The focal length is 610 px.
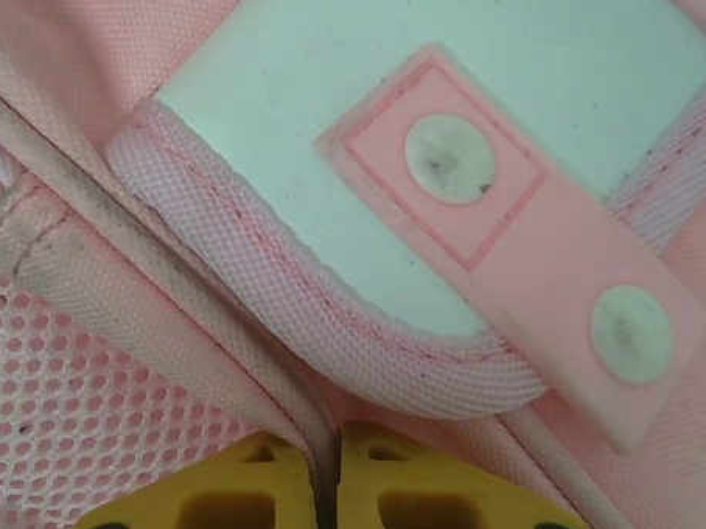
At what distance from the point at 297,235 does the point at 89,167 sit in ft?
0.09

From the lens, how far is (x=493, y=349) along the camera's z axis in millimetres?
79

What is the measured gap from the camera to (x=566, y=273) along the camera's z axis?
0.08 metres

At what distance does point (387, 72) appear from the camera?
0.261 feet

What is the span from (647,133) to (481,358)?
0.130ft

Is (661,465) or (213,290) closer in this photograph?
(213,290)

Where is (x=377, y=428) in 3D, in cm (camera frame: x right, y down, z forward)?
(0.3, 2.4, 9.1)

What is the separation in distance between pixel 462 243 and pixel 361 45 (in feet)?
0.10

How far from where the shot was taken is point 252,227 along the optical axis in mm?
75

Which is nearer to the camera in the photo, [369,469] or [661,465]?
[369,469]

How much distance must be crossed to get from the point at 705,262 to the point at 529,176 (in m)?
0.04

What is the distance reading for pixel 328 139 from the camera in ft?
0.25

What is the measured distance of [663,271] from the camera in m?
0.08

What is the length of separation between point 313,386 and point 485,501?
0.03 meters

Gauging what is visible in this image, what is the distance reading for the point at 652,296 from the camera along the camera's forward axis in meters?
0.08

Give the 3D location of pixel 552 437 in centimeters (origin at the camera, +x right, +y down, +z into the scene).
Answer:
(2.9, 2.5, 9.2)

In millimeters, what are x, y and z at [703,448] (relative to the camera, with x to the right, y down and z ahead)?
(56, 29, 101)

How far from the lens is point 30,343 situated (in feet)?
0.30

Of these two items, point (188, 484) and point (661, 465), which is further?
point (661, 465)

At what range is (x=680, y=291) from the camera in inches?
3.29

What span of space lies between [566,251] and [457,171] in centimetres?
1.8
